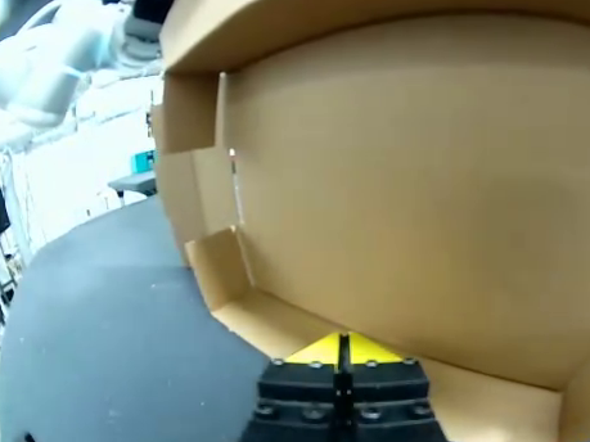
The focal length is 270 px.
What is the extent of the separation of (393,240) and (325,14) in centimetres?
8.5

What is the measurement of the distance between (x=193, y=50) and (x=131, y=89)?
2212 millimetres

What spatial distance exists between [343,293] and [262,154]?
78 mm

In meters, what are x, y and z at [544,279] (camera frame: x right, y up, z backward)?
(0.077, -0.018, -0.056)

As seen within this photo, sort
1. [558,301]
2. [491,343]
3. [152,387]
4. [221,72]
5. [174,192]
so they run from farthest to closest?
[174,192] > [221,72] > [152,387] > [491,343] > [558,301]

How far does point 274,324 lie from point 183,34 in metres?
0.156

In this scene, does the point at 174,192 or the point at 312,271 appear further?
the point at 174,192

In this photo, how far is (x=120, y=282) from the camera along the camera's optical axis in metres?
0.203

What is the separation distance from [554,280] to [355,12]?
0.109 m

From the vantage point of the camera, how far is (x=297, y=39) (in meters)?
0.091

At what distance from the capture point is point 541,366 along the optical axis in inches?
2.34

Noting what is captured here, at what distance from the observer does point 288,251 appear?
0.457ft

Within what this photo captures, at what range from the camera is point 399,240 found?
0.092m

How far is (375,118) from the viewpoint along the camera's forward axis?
0.085 metres

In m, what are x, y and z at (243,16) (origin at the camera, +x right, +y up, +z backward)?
(-0.020, 0.067, -0.069)

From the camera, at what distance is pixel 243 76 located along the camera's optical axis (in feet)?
0.412

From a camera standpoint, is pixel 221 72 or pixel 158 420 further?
pixel 221 72

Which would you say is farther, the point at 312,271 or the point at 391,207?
the point at 312,271

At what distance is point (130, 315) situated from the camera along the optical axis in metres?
0.155

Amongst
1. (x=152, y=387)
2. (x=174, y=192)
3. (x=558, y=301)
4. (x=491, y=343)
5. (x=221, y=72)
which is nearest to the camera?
(x=558, y=301)

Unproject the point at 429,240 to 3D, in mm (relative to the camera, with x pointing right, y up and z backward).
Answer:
(46, -7, -83)

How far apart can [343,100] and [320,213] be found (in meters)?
0.049

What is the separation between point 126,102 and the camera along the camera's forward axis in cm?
163.5
